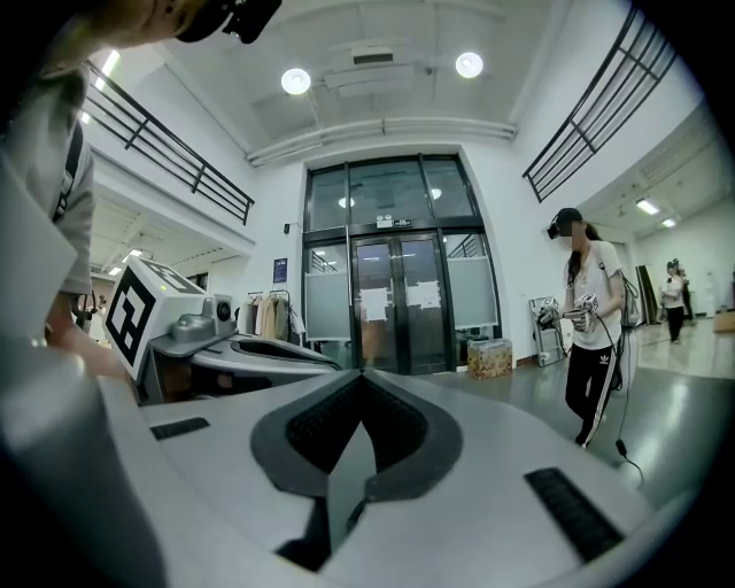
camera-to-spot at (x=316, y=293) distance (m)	3.26
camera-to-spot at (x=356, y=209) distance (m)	3.46
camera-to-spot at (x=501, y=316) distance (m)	2.57
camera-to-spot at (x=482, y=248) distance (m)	2.99
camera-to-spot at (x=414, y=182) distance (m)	3.41
